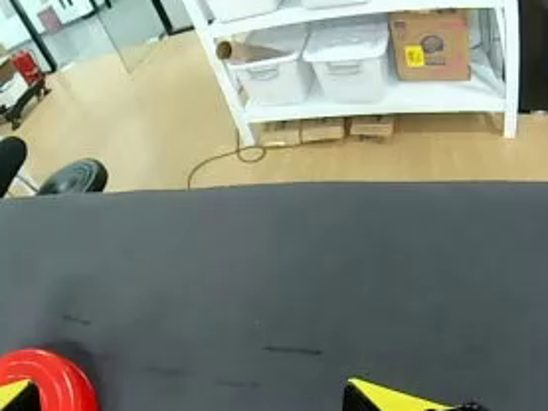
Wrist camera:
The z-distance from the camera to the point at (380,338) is 28 cm.
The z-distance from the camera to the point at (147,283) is 38 cm.
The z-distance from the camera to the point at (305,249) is 36 cm.
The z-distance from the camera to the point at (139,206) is 48 cm.
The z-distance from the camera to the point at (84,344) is 35 cm.
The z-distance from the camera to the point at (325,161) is 161 cm.
